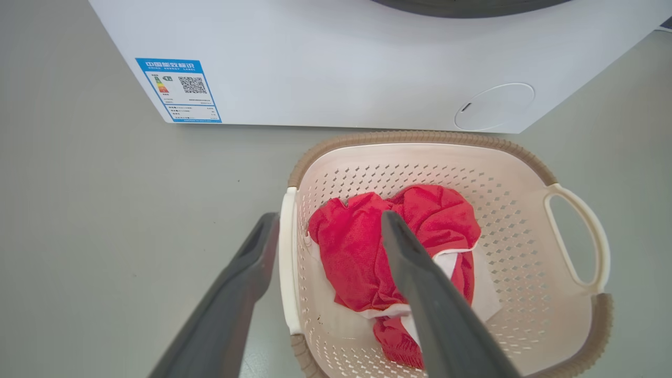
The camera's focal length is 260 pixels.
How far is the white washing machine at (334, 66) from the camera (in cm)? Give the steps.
True span ≈ 56.9 cm
Opposite edges: (128, 66), (607, 66)
Apparent span = 607 − 128 = 479 px
Distance = focal length × true span ÷ apparent span = 260 × 56.9 ÷ 479 = 30.9 cm
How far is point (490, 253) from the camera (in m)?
0.343
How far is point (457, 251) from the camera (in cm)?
28.6
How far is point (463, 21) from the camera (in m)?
0.242
